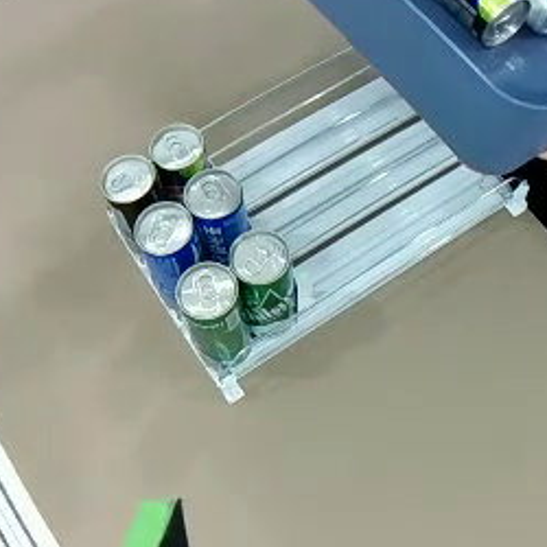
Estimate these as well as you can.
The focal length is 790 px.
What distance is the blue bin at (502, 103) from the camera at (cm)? Roughly 50.0 cm.
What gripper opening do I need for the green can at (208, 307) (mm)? 46 mm
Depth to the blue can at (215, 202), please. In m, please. The camera is 0.668 m from the blue can at (215, 202).
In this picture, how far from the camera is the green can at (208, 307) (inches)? Depth: 24.8 in.
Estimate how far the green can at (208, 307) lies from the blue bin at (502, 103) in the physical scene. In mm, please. 289 mm or so.
